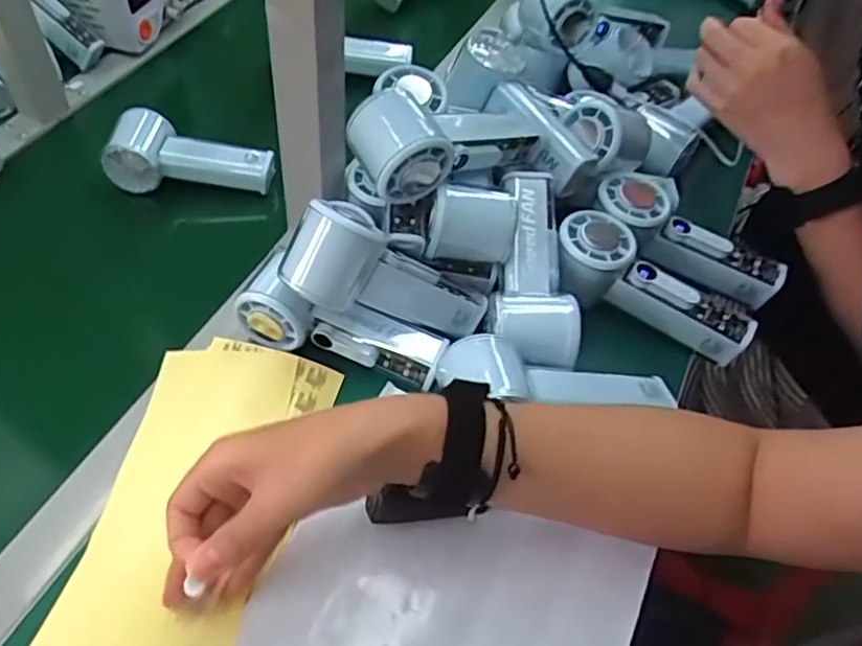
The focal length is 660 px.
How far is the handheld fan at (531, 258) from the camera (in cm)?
49.1
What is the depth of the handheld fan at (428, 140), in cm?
48.5
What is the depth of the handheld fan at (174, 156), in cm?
61.5
